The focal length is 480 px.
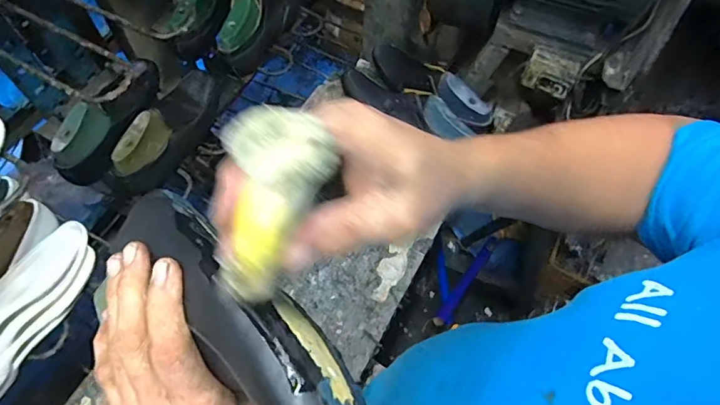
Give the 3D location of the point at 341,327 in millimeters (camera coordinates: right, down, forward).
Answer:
(-27, 186, 708)

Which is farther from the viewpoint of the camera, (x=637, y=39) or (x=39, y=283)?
(x=637, y=39)

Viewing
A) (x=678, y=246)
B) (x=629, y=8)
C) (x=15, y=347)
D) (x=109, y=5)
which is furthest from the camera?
(x=109, y=5)

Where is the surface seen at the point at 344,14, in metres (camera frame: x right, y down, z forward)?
(-0.054, -0.639, 1.624)

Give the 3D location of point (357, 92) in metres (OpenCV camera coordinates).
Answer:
(-0.004, -0.197, 0.856)

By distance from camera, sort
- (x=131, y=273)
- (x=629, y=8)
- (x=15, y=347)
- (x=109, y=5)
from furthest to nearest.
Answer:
(x=109, y=5) → (x=629, y=8) → (x=15, y=347) → (x=131, y=273)

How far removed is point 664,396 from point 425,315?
1207 mm

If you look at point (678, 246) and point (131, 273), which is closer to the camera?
point (131, 273)

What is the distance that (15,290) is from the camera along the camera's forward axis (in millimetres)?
649

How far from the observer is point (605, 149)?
35.5cm

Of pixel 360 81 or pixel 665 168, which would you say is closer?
pixel 665 168

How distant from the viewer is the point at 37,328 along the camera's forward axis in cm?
64.9

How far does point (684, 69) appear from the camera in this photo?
90.6 centimetres

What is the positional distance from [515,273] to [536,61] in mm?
661

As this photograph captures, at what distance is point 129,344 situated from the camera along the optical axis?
0.26 meters

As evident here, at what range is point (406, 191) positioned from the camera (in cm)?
24.5

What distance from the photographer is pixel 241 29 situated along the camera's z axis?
2.839 feet

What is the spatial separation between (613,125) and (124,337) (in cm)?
36.6

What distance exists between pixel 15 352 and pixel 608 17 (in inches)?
39.19

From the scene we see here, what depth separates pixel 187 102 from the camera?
831mm

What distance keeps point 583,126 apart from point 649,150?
0.05 meters

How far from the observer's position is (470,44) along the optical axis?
877mm

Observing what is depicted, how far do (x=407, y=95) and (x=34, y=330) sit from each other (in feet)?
2.13
